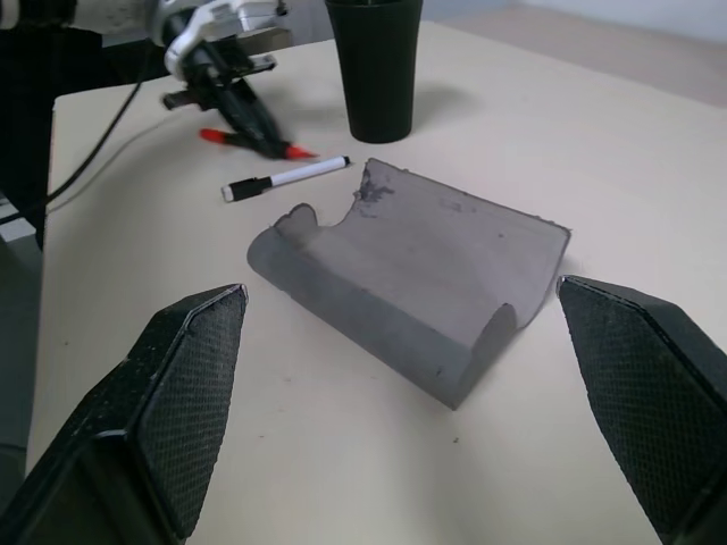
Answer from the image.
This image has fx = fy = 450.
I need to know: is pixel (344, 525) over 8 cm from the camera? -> Yes
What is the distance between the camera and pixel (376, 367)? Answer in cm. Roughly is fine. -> 23 cm
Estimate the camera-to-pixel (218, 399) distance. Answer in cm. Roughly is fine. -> 8 cm
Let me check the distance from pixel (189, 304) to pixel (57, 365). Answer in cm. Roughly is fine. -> 22 cm
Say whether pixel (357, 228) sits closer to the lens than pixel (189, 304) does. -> No
